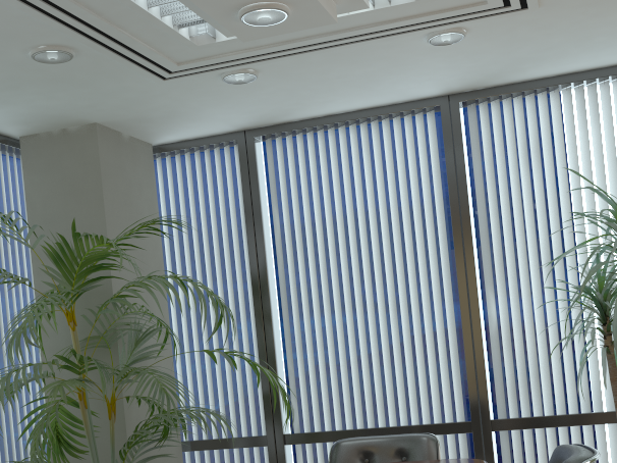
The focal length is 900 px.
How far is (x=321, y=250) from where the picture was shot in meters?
6.63

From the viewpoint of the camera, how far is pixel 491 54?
552cm

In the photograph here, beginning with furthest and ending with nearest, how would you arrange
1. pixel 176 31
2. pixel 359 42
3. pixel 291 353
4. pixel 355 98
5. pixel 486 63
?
pixel 291 353 → pixel 355 98 → pixel 486 63 → pixel 359 42 → pixel 176 31

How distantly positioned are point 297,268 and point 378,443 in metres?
1.98

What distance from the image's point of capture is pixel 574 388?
5.97 metres

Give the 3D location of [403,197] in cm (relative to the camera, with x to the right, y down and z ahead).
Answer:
(68, -24, 648)

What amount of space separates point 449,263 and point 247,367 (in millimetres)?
1699

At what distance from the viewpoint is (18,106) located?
5.66 meters

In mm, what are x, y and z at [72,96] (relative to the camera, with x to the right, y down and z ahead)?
(-1412, -798, 5561)

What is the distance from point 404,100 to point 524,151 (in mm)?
901

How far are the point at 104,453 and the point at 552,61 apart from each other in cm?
388

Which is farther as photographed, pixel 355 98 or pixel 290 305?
pixel 290 305

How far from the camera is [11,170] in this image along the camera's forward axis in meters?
6.56

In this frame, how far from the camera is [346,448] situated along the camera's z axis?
504cm

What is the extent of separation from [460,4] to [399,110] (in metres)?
1.80

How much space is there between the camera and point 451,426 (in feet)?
20.1

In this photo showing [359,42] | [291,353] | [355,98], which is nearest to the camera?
[359,42]

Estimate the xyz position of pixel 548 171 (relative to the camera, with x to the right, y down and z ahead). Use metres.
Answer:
(1.64, -0.40, 6.19)

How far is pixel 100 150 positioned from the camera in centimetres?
618

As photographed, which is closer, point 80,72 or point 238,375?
point 80,72

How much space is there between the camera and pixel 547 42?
17.7 ft

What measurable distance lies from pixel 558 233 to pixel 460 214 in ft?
2.21

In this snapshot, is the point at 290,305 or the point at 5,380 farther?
the point at 290,305
